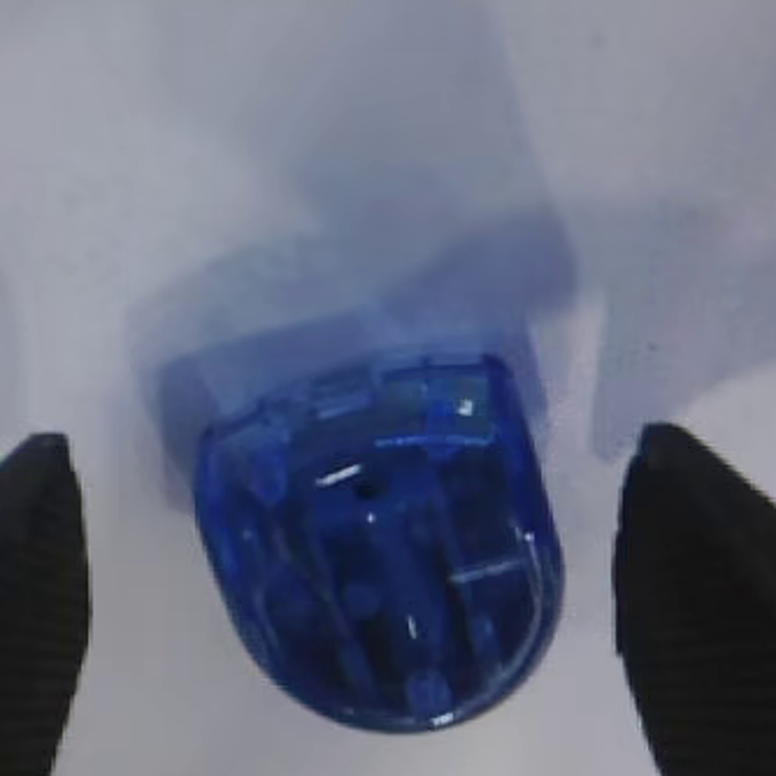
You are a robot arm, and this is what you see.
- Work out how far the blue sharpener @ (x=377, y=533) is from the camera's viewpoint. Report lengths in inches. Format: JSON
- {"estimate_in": 4.8}
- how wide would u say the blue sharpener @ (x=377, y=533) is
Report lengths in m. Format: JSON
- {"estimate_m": 0.036}
